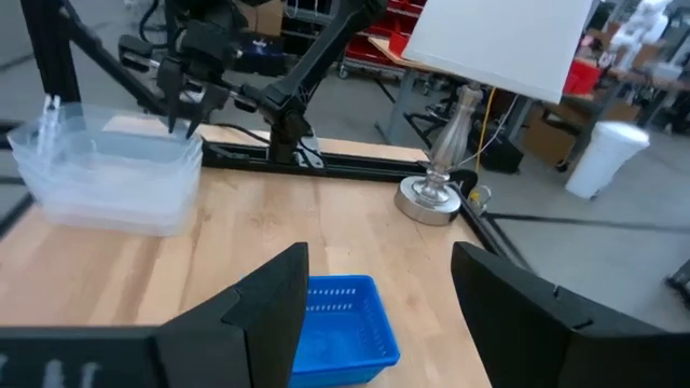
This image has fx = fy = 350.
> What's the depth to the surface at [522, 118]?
I'd estimate 2948mm.
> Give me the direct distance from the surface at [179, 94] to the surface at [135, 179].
The distance is about 123mm.
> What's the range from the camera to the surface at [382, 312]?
It's 372mm away.
